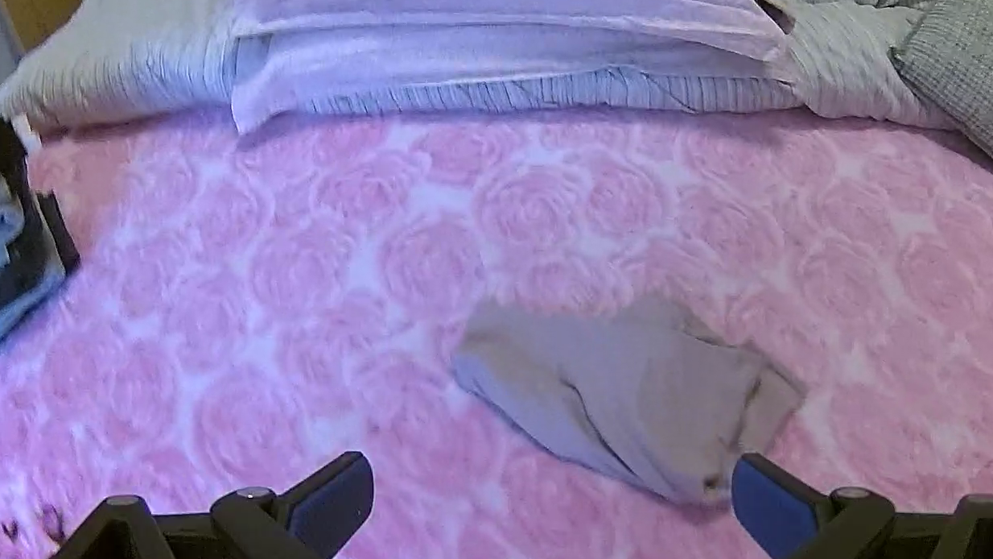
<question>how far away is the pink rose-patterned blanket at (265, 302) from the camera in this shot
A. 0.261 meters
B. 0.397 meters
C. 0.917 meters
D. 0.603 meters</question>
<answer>D. 0.603 meters</answer>
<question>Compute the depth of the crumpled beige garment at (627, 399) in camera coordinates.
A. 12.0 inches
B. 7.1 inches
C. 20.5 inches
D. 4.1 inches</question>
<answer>C. 20.5 inches</answer>
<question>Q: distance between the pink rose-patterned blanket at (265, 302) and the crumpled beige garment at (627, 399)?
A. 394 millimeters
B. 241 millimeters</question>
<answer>A. 394 millimeters</answer>
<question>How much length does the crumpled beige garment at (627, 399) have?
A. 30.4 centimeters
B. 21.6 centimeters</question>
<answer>A. 30.4 centimeters</answer>
